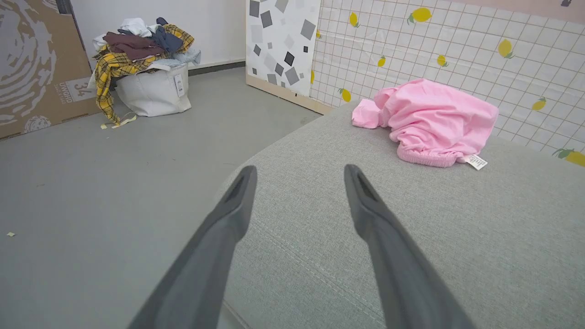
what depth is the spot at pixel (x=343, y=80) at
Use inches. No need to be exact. Somewhere near 45 in.
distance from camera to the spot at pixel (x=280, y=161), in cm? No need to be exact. It's roughly 36 cm from the lens.
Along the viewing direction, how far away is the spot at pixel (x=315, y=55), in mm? The spot at pixel (x=315, y=55) sits about 1184 mm away.
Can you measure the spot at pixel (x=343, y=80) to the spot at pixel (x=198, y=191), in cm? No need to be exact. My estimate is 87 cm.
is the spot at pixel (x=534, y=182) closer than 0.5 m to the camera Yes
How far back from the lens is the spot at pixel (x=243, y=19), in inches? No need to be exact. The spot at pixel (x=243, y=19) sits about 69 in away.
